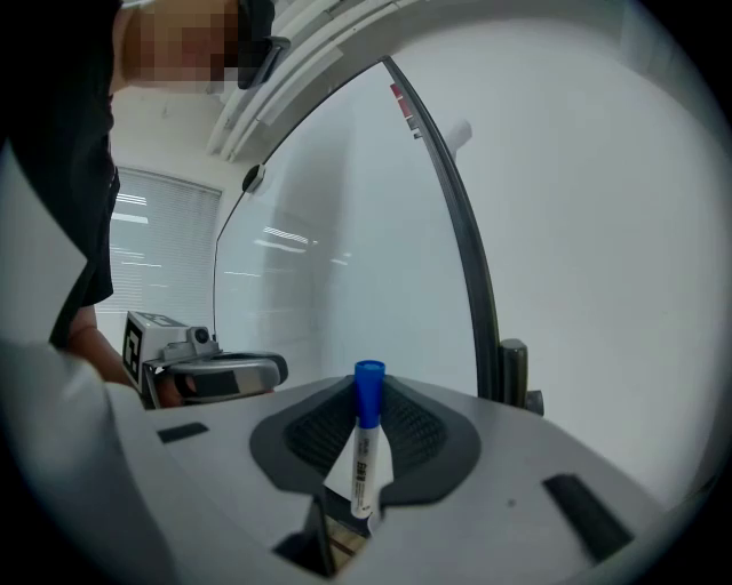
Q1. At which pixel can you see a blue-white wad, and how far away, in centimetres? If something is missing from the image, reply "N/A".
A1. N/A

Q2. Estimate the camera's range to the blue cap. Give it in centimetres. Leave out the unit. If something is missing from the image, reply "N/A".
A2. 10.3

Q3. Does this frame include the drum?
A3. Nope

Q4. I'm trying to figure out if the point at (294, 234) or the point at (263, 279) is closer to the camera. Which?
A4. point at (294, 234)

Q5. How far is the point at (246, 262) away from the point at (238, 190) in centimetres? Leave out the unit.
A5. 152.6

